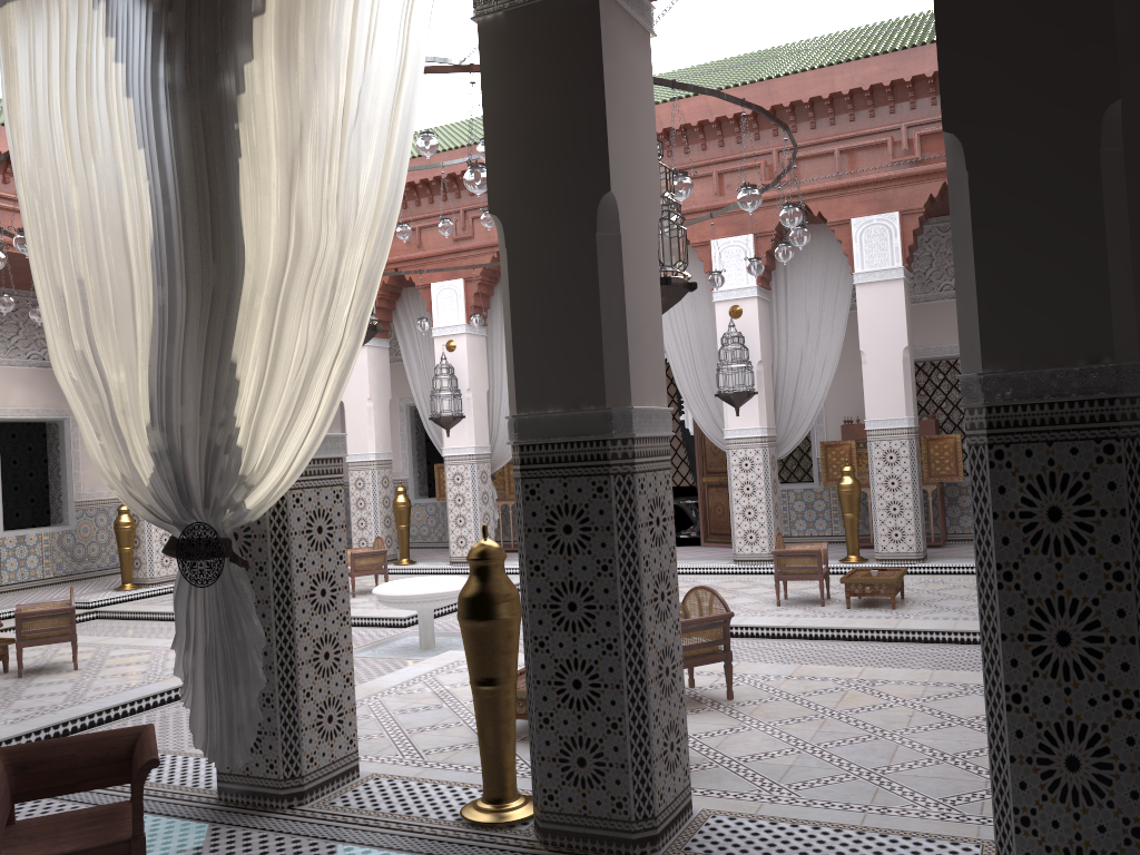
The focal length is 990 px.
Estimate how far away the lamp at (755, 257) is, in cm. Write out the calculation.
Opposite edges: (749, 214), (761, 274)
Real span ≈ 27.3 cm
Apparent span = √((761 - 749)² + (274 - 214)²) = 61 px
Distance = focal length · real span / apparent span = 990 · 27.3 / 61 = 443.1 cm
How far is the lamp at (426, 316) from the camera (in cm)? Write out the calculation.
Opposite edges: (424, 269), (424, 332)
Real span ≈ 35.8 cm
Apparent span = 332 - 269 = 63 px
Distance = focal length · real span / apparent span = 990 · 35.8 / 63 = 562.6 cm
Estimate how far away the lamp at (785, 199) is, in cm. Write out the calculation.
Opposite edges: (792, 140), (804, 232)
Real span ≈ 32.1 cm
Apparent span = √((804 - 792)² + (232 - 140)²) = 93 px
Distance = focal length · real span / apparent span = 990 · 32.1 / 93 = 341.7 cm
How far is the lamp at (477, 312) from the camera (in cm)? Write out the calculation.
Opposite edges: (476, 268), (472, 326)
Real span ≈ 32.6 cm
Apparent span = √((476 - 472)² + (326 - 268)²) = 58 px
Distance = focal length · real span / apparent span = 990 · 32.6 / 58 = 556.4 cm
